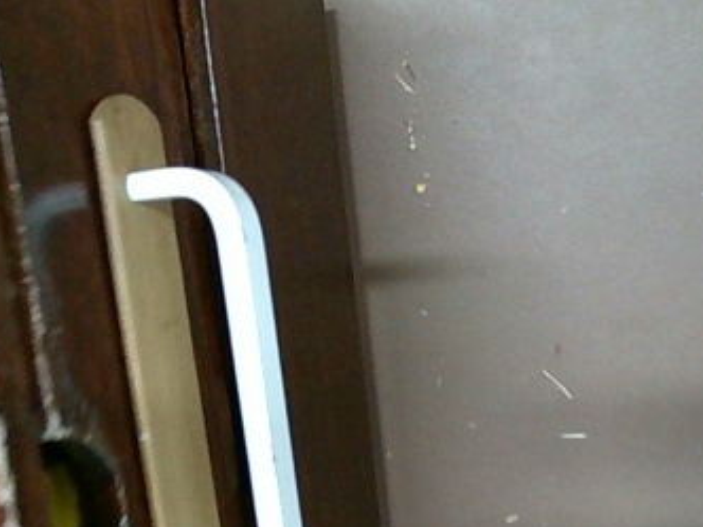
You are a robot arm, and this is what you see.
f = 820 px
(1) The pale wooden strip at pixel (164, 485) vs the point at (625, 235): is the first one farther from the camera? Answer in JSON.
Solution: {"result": false}
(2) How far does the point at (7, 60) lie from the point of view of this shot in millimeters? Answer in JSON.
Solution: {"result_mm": 183}
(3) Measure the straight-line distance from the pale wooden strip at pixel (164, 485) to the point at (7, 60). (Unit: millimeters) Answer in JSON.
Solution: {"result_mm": 103}
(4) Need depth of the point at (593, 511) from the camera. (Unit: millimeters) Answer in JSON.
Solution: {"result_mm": 334}
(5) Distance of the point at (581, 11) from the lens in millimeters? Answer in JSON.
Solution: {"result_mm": 323}
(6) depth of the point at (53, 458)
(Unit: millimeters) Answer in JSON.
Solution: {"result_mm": 182}
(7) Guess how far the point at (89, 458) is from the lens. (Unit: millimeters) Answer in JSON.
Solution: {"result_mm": 189}
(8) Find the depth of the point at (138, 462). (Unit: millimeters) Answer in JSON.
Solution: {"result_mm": 199}
